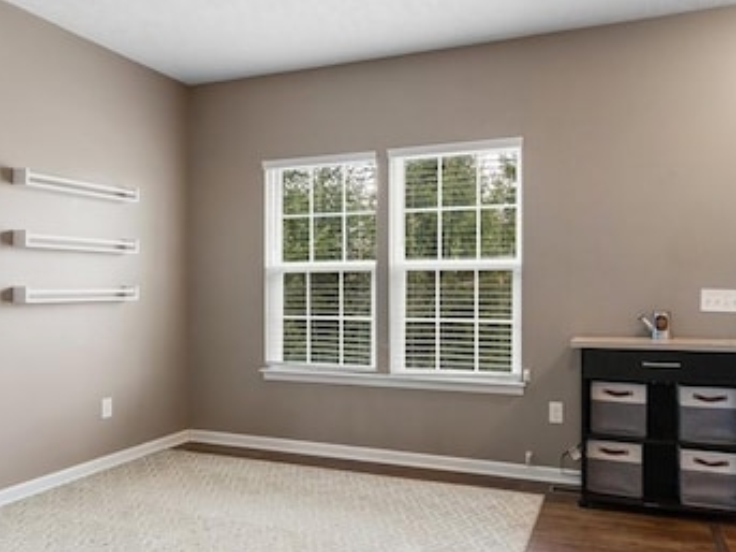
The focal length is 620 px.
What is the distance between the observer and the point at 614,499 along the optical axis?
318 cm

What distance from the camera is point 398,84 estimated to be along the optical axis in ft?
13.5

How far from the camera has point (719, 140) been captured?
10.9ft

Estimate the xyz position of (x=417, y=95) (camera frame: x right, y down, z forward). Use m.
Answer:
(0.34, -1.18, 4.05)

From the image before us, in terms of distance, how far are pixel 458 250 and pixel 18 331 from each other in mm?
2618

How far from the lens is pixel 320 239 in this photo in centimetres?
444

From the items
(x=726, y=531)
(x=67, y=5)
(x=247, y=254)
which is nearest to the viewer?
(x=726, y=531)

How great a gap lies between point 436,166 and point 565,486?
7.05 feet

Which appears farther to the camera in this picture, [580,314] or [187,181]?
[187,181]

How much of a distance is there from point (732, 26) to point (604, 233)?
1299 millimetres

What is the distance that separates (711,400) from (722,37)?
1.98 metres

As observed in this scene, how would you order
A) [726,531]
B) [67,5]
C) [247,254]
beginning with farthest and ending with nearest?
[247,254], [67,5], [726,531]

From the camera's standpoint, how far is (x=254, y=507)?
3298 millimetres

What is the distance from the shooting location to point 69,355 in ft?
12.6

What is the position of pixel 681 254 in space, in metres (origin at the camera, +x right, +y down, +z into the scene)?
(1.78, -0.12, 3.39)

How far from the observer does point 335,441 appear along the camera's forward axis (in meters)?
4.27

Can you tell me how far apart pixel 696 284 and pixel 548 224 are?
35.3 inches

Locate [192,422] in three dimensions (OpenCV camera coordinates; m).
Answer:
(-1.33, 1.12, 4.79)

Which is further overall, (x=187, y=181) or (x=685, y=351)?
(x=187, y=181)

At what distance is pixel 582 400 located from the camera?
129 inches

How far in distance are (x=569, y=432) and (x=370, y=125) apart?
2.36m

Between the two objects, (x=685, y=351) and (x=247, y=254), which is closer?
(x=685, y=351)

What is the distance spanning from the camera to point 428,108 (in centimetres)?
401
